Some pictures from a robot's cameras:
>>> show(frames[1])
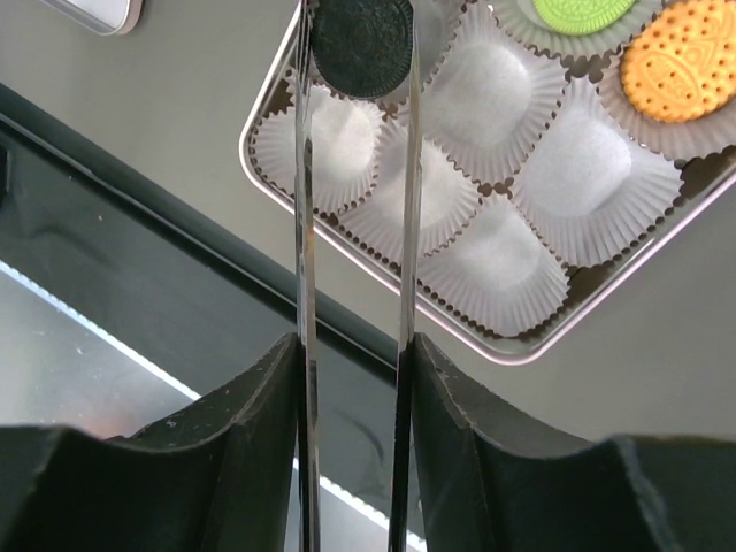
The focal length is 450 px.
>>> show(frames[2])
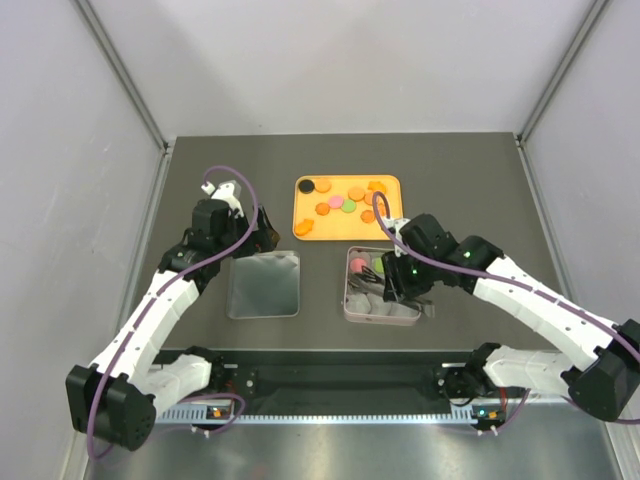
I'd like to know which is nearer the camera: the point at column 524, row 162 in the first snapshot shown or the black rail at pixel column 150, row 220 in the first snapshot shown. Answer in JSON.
{"answer": "point at column 524, row 162 in the first snapshot shown"}

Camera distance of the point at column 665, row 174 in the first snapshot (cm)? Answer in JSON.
{"answer_cm": 18.9}

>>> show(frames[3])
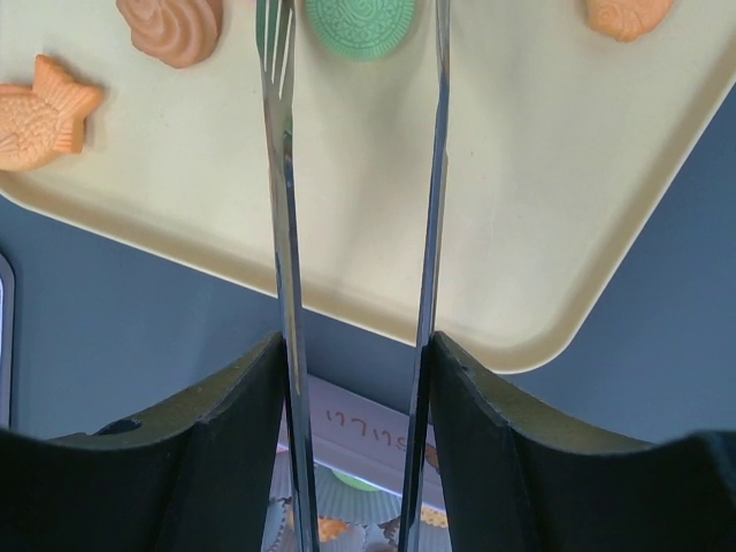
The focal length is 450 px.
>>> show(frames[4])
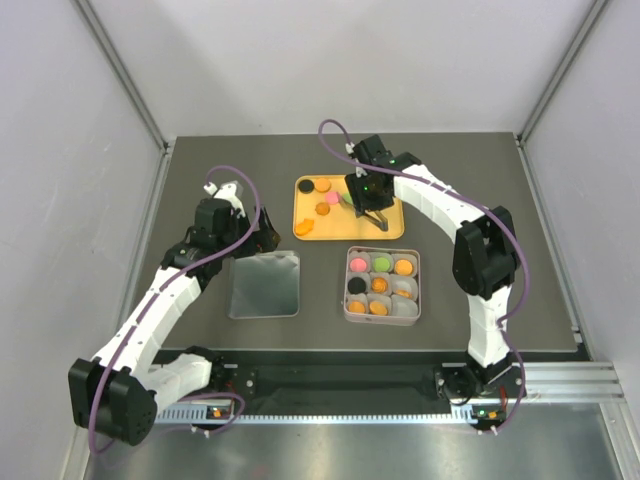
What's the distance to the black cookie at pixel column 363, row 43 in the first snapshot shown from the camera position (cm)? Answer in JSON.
{"answer_cm": 11.3}

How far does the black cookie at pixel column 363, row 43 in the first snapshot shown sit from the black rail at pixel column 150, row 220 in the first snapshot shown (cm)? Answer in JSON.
{"answer_cm": 27.6}

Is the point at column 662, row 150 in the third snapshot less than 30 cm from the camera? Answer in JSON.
{"answer": true}

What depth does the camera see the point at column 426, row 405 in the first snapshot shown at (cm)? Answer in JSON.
{"answer_cm": 11.1}

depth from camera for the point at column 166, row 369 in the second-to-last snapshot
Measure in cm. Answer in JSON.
{"answer_cm": 26.3}

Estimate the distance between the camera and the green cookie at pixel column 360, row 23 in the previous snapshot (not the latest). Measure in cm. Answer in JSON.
{"answer_cm": 18.1}

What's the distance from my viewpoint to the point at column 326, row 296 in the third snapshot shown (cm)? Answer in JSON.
{"answer_cm": 23.6}

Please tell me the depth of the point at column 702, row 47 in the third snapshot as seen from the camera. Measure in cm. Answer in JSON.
{"answer_cm": 18.5}

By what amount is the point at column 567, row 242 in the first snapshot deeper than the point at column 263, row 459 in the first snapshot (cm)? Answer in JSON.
{"answer_cm": 13.2}

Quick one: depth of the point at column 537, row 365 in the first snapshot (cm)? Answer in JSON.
{"answer_cm": 28.1}

